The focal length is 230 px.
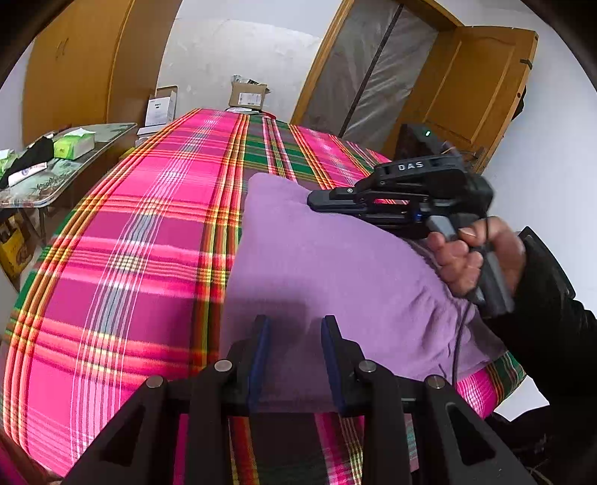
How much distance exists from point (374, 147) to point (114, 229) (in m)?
2.038

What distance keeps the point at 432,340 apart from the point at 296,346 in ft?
0.369

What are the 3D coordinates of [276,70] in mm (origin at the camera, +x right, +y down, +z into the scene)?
(-131, -1077, 1137)

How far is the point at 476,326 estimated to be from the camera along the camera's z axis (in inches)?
6.87

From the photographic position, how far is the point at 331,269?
0.170m

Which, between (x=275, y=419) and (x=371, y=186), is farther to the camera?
(x=371, y=186)

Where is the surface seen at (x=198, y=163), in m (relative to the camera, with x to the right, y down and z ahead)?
(-0.133, -0.109, 0.280)

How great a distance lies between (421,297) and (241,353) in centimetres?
16.5

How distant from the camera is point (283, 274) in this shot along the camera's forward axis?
15.3 centimetres

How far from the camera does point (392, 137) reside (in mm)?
1686

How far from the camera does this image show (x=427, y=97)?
1.243 m

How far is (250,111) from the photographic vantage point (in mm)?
1167

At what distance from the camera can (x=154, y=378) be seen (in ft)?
0.195

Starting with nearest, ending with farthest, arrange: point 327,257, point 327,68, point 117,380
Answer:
1. point 117,380
2. point 327,257
3. point 327,68

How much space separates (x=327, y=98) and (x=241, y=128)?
139.2 centimetres

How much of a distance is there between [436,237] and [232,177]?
0.786 feet

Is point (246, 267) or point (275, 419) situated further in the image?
point (246, 267)

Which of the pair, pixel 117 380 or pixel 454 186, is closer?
pixel 117 380

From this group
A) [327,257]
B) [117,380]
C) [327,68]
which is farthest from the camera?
[327,68]

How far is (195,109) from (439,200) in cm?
64.5

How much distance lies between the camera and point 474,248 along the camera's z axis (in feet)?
0.542

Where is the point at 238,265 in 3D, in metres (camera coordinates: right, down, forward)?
(-0.040, 0.015, 0.152)

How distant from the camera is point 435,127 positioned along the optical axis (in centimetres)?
115.9
